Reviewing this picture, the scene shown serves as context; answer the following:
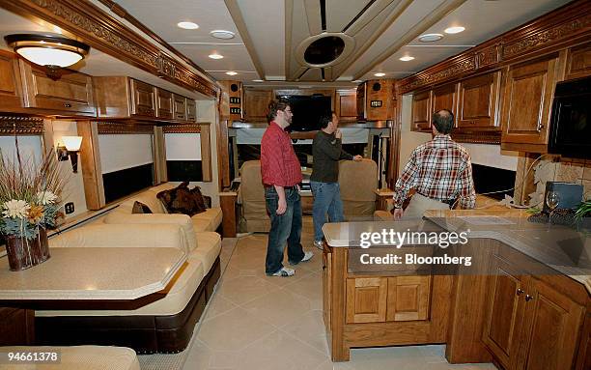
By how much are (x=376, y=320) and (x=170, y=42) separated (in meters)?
2.53

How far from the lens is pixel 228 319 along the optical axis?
8.00 feet

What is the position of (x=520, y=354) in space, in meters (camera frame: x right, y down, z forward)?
(1.16, 0.87, 1.58)

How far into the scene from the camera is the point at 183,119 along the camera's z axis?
3.72m

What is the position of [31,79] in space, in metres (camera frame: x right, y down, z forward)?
(-1.48, -0.59, 1.73)

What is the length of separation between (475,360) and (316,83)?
3.87 m

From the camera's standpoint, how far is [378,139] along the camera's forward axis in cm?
496

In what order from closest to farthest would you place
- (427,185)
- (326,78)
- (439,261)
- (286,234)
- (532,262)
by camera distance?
(532,262), (439,261), (427,185), (286,234), (326,78)

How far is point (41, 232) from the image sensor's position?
1.67 m

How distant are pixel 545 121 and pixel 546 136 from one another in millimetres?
101

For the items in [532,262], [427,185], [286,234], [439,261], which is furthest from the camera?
[286,234]

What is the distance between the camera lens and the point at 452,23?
6.65 ft

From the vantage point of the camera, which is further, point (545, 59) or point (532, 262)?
point (545, 59)

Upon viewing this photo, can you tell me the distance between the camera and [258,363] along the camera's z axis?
1959mm

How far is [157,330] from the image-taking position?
6.55 ft

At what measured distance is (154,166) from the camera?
4316 mm

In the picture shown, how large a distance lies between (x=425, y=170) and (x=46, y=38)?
2.37 m

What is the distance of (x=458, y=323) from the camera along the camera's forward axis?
6.15 feet

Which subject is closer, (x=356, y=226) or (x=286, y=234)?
(x=356, y=226)

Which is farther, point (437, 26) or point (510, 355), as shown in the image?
point (437, 26)

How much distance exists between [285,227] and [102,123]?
80.8 inches

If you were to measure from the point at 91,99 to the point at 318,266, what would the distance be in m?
2.55

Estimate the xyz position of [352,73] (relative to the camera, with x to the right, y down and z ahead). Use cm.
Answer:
(72, -140, 388)
